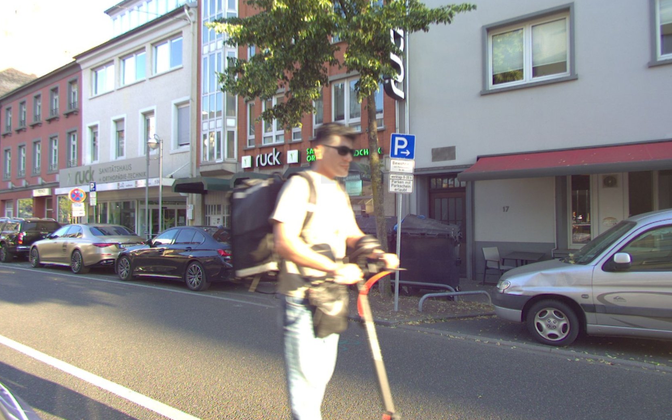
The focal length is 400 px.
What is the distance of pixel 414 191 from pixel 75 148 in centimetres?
2231

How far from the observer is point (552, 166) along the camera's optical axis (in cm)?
737

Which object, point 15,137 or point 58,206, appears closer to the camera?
point 58,206

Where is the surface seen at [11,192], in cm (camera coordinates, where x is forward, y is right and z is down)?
(2679, -2126, -110)

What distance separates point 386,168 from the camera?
268 inches

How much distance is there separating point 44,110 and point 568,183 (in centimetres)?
2791

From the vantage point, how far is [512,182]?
31.4 ft

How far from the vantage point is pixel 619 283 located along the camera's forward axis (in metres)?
4.54

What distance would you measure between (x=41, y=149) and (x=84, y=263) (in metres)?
17.2

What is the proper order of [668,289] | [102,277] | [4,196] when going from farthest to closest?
[4,196], [102,277], [668,289]

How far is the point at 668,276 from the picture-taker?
4340mm

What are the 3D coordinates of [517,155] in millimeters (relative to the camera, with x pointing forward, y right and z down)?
(9277, 4193, -1212)

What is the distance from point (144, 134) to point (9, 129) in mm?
16592

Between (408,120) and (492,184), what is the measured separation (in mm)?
2828

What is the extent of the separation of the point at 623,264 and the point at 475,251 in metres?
5.45

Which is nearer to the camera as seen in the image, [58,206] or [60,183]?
[60,183]

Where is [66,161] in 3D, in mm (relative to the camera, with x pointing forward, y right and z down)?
(22535, -14858, -2599)

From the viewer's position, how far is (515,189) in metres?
9.53

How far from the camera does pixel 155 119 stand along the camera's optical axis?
705 inches

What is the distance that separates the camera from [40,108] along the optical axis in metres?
25.6

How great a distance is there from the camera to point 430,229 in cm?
797

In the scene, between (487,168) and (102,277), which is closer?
(487,168)

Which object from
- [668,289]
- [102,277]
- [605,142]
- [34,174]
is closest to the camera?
[668,289]
